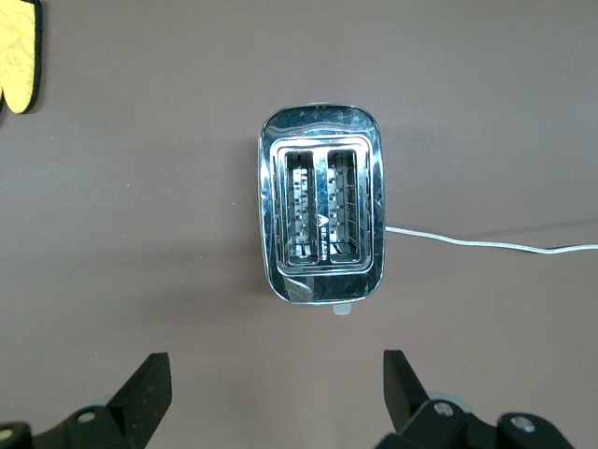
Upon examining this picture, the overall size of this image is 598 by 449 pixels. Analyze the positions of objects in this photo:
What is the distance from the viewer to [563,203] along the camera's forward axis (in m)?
0.622

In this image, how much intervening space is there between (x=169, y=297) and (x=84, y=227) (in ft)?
0.619

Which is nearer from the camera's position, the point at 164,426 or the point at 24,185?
the point at 24,185

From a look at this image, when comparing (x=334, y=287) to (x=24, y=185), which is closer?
(x=334, y=287)

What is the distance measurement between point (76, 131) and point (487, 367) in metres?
0.831

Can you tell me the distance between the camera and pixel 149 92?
23.46 inches

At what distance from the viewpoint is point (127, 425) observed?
4.63 inches

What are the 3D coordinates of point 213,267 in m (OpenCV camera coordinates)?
(-0.153, 0.073, 0.629)

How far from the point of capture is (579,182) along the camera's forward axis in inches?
24.32

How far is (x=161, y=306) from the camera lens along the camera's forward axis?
636mm

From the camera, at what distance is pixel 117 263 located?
626 mm

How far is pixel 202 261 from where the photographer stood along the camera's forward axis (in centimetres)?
62.8

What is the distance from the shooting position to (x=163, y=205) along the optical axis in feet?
2.023

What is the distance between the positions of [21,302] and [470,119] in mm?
838

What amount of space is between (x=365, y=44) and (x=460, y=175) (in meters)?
0.270

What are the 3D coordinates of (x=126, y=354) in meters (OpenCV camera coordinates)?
(-0.314, 0.230, 0.644)

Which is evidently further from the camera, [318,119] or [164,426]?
[164,426]
